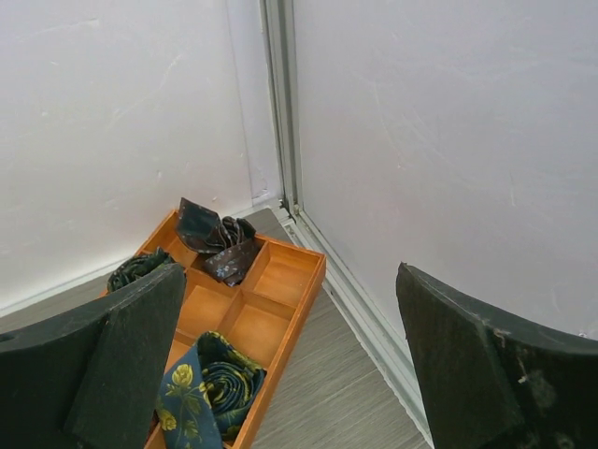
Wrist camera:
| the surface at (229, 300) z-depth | 0.517 meters |
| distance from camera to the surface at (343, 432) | 0.406 meters |
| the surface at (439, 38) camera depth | 0.262 meters |
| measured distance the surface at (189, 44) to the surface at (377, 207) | 0.294 meters |
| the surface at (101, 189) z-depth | 0.503 meters |
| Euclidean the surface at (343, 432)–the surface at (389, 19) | 0.414 meters |
